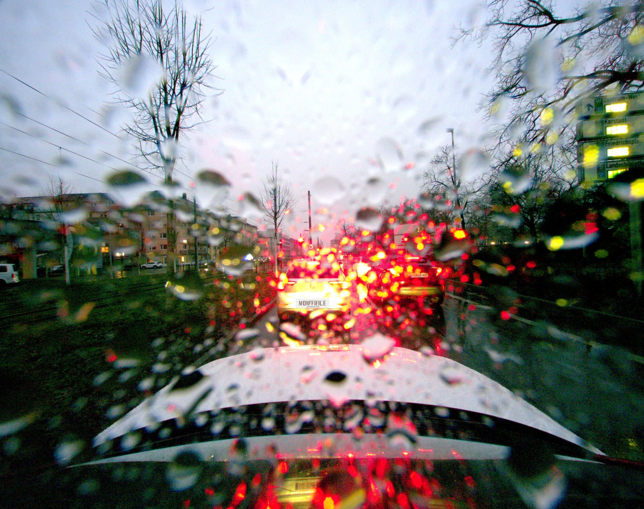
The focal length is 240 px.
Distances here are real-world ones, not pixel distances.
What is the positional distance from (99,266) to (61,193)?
27.5m

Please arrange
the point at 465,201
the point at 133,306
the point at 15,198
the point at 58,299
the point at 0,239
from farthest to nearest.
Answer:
the point at 15,198, the point at 0,239, the point at 465,201, the point at 58,299, the point at 133,306

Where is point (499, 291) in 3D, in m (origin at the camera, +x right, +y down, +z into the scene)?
(6.54, 1.44, 9.14)

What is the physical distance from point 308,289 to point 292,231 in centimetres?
2688

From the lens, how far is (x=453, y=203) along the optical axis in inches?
551

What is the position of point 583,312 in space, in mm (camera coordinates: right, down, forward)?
(6535, 1493, 6142)

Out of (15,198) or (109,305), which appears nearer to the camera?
(109,305)

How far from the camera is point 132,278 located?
20355mm

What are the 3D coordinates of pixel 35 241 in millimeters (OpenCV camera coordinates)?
(-34783, -1304, 28782)

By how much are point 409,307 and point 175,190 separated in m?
6.25

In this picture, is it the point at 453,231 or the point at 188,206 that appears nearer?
the point at 453,231

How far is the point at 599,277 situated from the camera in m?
8.30

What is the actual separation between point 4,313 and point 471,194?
2185cm

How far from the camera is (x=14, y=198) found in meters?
33.3

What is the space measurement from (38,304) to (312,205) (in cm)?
2562

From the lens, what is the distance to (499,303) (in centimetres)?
725

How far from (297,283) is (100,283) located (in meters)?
18.4

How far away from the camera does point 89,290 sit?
12561 mm

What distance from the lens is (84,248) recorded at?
33.6 meters

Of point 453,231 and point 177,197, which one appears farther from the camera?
point 453,231

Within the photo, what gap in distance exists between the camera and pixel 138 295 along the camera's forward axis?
985 cm

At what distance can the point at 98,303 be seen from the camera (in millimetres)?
8412

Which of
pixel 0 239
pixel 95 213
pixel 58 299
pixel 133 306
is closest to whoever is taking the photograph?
pixel 133 306
